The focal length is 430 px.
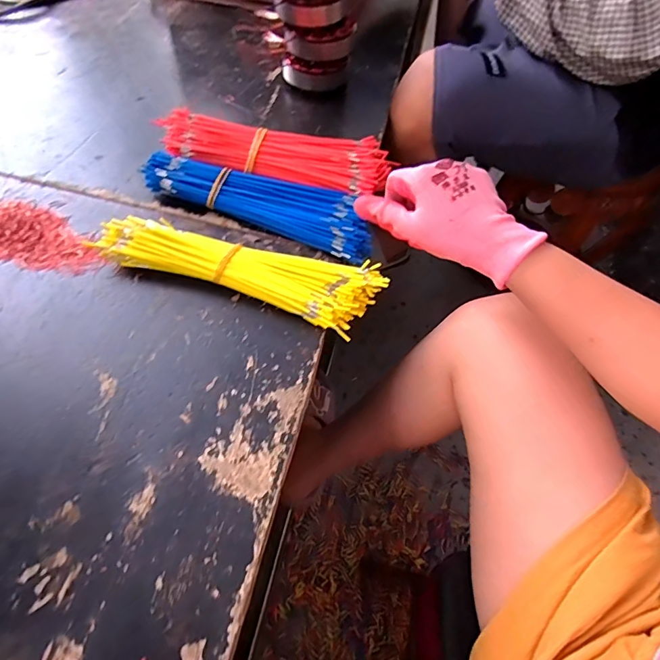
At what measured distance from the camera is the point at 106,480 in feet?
1.051

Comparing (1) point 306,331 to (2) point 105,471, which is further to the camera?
(1) point 306,331

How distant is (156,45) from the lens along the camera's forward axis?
61.7cm

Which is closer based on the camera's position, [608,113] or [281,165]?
[281,165]

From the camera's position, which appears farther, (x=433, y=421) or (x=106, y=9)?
(x=106, y=9)

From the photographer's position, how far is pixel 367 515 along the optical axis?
0.838 meters

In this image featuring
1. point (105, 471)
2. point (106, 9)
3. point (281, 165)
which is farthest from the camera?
point (106, 9)

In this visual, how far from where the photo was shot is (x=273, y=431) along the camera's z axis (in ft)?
1.125

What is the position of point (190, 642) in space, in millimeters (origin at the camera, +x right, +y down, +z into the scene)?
(-89, 200, 273)

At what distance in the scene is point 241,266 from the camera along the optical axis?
393 millimetres

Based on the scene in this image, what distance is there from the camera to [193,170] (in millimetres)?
454

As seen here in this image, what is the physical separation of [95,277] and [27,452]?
0.542ft

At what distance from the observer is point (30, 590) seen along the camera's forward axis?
0.283 meters

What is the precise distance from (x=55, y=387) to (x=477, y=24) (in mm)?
1016

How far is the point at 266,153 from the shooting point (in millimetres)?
470

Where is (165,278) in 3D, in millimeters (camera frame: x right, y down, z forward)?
(-158, -49, 409)

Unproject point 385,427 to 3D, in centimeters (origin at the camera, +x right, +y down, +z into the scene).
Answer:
(6.8, 11.8, 51.7)

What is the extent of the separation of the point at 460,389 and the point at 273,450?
21.0cm

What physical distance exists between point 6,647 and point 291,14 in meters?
0.634

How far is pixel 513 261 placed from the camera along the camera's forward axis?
1.061 ft

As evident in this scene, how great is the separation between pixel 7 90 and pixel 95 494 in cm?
54.0

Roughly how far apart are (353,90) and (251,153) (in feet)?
0.756

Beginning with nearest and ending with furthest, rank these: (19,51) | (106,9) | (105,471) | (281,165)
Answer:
1. (105,471)
2. (281,165)
3. (19,51)
4. (106,9)
